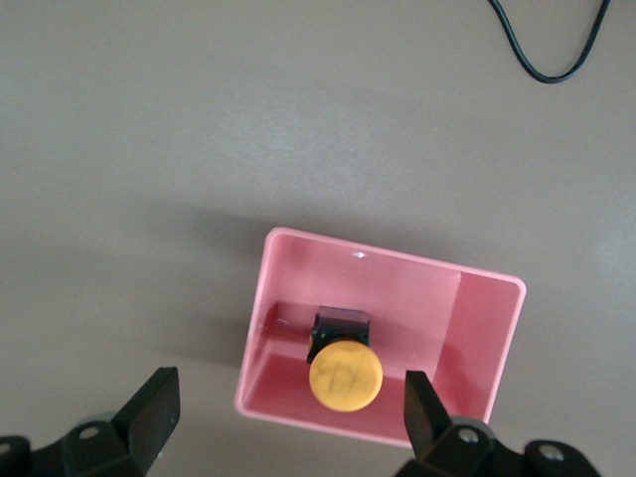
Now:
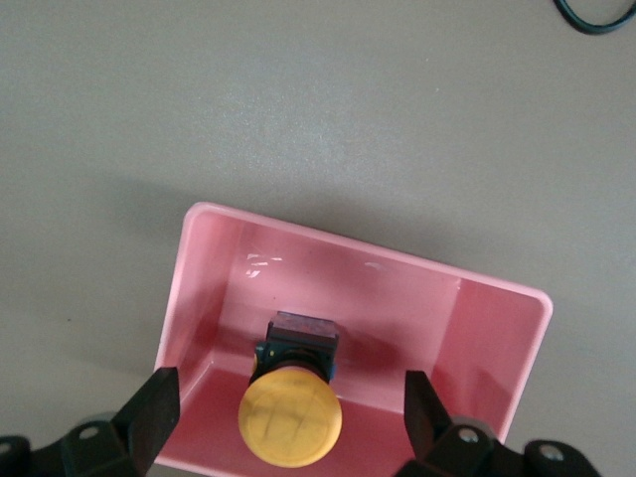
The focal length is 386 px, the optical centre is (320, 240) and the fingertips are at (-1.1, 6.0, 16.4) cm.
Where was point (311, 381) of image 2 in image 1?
[360, 348]
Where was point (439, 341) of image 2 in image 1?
[446, 322]
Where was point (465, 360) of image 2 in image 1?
[465, 335]
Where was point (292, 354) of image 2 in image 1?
[339, 334]
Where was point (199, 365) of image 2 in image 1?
[262, 351]
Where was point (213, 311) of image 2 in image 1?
[273, 309]
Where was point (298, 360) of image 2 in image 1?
[345, 337]
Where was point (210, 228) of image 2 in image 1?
[279, 245]
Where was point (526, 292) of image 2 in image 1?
[507, 279]
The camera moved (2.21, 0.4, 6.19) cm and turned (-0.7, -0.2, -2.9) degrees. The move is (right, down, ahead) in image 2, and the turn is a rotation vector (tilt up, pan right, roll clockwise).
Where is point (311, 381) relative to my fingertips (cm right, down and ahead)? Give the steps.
Match in image 1: (360, 348)
Lens distortion: small
Corrected for the turn = (360, 348) rotated by (0.7, 0.2, 2.9) degrees = (356, 345)
Disparity in x = 356 - 311 = 45 px
Pixels from centre = 356 - 320 = 36 px
Depth = (focal length · move right - pixels from centre · move ahead) / disparity = (386 · 2.21 - 36 · 6.19) / 45 = (853.06 - 222.84) / 45 = 630.22 / 45 = 14.0 cm
Right of the camera = (x - centre x) · depth / focal length = (311 - 320) · 14.0 / 386 = -0.3 cm
Down from the camera = (y - centre y) · depth / focal length = (381 - 240) · 14.0 / 386 = 5.1 cm
From the fingertips = (right, down, depth) - fingertips = (-0.3, 5.1, 14.0) - (-1.1, 6.0, 16.4) = (0.8, -0.9, -2.4) cm
Between the fingers? maybe
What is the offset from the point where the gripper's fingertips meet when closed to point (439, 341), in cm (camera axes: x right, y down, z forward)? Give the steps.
Match in image 1: (446, 322)
Lens distortion: small, but the parallax is too slight for a reliable depth
Estimated depth ≈ 22.1 cm
Right of the camera = (x - centre x) · depth / focal length = (439 - 320) · 22.1 / 386 = 6.8 cm
Down from the camera = (y - centre y) · depth / focal length = (341 - 240) · 22.1 / 386 = 5.8 cm
From the fingertips = (right, down, depth) - fingertips = (6.8, 5.8, 22.1) - (-1.1, 6.0, 16.4) = (7.9, -0.2, 5.7) cm
Between the fingers? no
